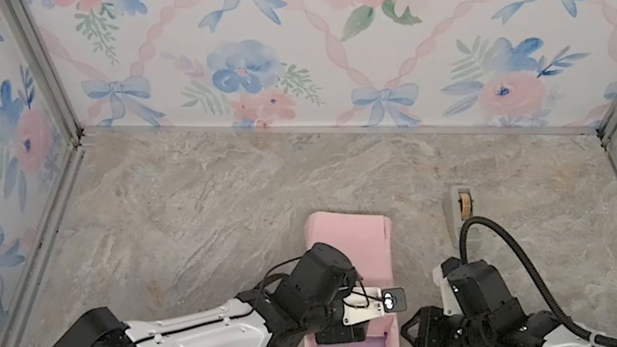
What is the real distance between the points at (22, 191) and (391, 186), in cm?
73.0
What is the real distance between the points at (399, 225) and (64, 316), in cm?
62.7
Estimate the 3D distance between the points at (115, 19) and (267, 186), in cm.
43.5
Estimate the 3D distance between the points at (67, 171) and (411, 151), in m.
0.759
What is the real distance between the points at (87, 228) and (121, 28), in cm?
39.4
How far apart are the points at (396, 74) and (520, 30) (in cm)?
25.5
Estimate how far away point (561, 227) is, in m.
1.088
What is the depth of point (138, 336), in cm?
49.9
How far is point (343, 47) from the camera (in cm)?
112.7
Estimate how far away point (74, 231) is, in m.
1.075
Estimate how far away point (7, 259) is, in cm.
102.5
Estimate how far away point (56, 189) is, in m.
1.202
